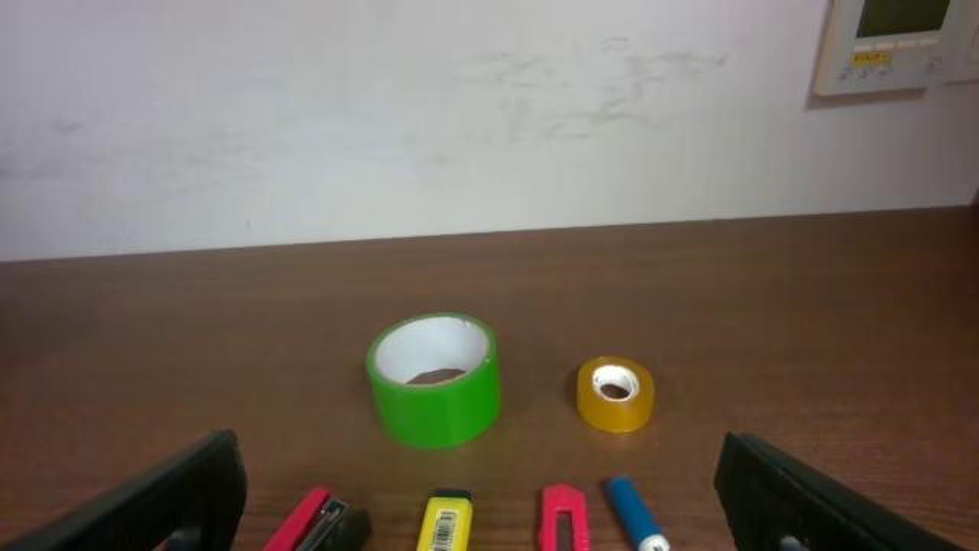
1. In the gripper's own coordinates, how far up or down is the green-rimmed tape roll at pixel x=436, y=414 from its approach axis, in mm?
139 mm down
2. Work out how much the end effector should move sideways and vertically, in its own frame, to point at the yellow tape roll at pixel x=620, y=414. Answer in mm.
87 mm right, 146 mm down
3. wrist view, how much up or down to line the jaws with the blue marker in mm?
153 mm down
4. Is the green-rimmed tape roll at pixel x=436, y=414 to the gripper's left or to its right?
left
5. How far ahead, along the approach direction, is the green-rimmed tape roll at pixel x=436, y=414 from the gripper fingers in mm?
177 mm
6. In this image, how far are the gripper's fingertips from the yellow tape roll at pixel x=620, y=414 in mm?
250 mm
